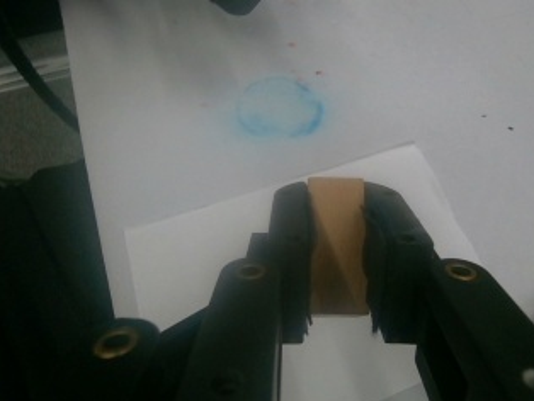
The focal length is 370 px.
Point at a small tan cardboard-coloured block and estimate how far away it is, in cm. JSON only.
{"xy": [335, 192], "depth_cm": 10.1}
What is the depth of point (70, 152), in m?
1.029
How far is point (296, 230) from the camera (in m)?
0.084
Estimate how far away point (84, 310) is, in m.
0.201
